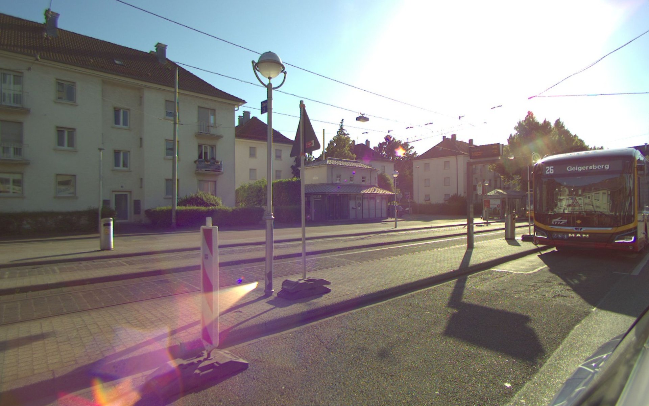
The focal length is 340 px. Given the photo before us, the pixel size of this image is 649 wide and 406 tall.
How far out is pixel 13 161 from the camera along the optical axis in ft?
63.5

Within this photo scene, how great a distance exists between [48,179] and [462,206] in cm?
4839

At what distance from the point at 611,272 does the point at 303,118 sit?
25.3 ft

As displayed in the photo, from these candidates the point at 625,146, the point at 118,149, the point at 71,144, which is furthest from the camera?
the point at 118,149

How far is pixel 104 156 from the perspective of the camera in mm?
23171

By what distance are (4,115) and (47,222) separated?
721 centimetres

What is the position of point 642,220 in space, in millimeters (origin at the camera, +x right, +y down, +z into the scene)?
(8989, 582, 9347)

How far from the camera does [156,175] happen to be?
2484 cm

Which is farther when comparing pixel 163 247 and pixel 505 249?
pixel 163 247

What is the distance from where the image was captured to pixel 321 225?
2478 cm

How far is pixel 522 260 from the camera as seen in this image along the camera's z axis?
9093mm

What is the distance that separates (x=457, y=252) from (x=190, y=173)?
73.1ft

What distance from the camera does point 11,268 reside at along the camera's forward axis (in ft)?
28.1

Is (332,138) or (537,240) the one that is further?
(332,138)

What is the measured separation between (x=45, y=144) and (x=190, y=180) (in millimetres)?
9035

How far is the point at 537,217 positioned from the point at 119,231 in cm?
2000

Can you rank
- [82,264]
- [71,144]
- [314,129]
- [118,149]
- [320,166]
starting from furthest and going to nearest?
1. [320,166]
2. [118,149]
3. [71,144]
4. [82,264]
5. [314,129]

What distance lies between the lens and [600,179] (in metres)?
9.83

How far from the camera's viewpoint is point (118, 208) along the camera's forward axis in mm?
23915

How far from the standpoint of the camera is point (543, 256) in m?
9.80

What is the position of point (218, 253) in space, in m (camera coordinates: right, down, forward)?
(-3.32, 1.71, 10.99)

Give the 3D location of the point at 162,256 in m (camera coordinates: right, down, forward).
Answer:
(-4.85, 1.70, 10.34)

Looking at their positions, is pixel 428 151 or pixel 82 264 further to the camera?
pixel 428 151
